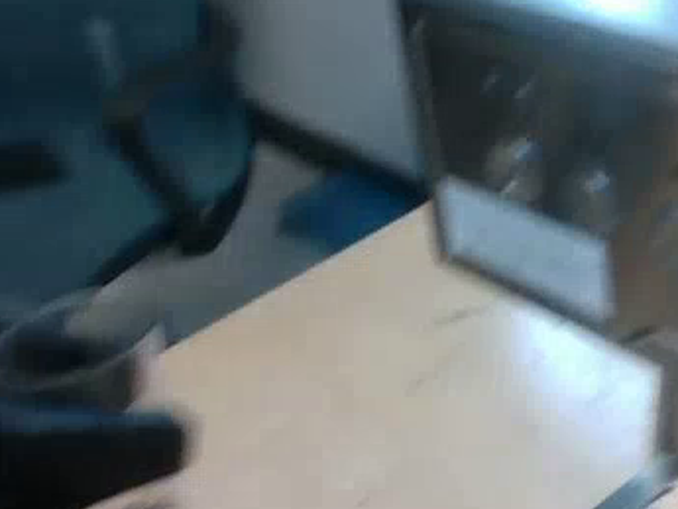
What is the distance between the camera and the chair at [57, 85] (cm)? Reply in plain English. -> That's 171.2 centimetres.
What is the distance between the camera and pixel [661, 337] (cm)? Reply in plain English. -> That's 32.5 centimetres.
What is the distance between the camera and pixel [637, 164] (cm)? Reply in plain English. -> That's 29.9 centimetres.
What is the distance between the camera and pixel [223, 236] (cm)? Reply in plain English. -> That's 159.9 centimetres.
What is the distance between the camera and pixel [71, 274] (cm)? Reply in plain English. -> That's 144.7 centimetres.
